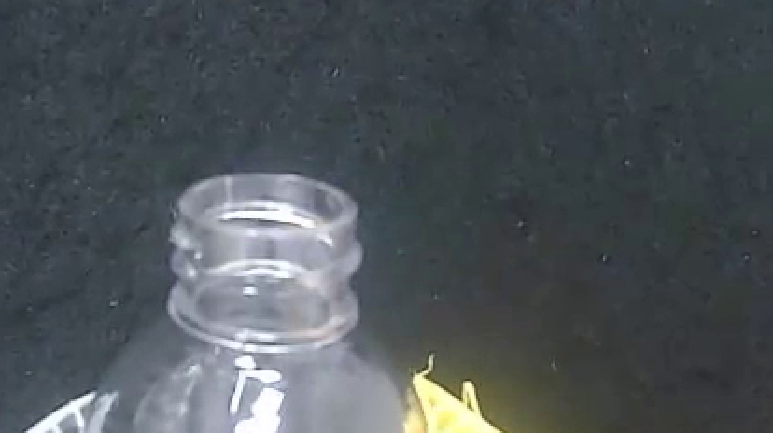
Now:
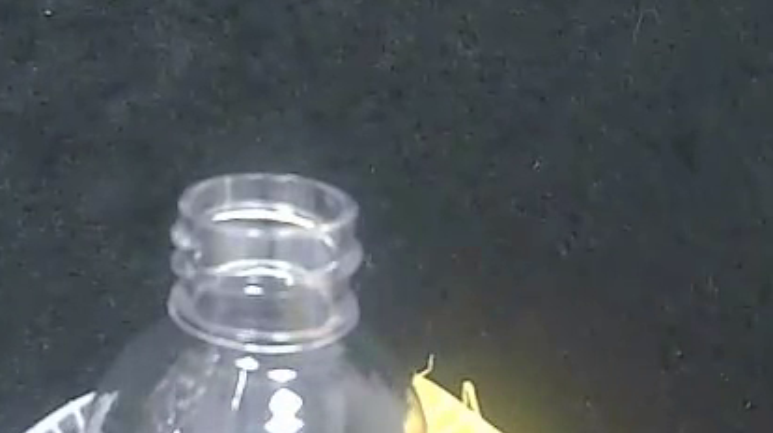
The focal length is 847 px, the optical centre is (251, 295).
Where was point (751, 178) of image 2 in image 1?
[561, 33]
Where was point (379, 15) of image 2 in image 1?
out of view
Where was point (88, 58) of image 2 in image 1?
out of view
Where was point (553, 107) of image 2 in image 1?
[341, 12]
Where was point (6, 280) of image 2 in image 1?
out of view
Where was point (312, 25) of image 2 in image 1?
out of view
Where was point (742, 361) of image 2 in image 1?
[586, 216]
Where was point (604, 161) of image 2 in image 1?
[404, 54]
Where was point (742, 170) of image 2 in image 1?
[550, 28]
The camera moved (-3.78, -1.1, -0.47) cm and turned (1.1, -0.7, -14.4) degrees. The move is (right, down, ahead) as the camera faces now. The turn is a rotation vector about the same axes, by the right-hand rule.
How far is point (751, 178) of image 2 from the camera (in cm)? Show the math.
Same point in image 1: (561, 33)
Lens distortion: small
Without the rotation = (561, 33) rotated by (-1.1, 0.7, 14.4) degrees = (625, 136)
Parallax in x = 625 − 751 = -126 px
Pixels from centre = 625 − 251 = 374 px
Depth = (focal length × move right − pixels from centre × move ahead) ÷ parallax = (847 × (-3.78) − 374 × (-0.47)) ÷ (-126) = (-3201.66 − (-175.78)) ÷ (-126) = -3025.88 ÷ (-126) = 24.0 cm
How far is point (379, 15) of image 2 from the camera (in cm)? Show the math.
Same point in image 1: out of view, so can't triangulate
Estimated depth ≈ 22.3 cm
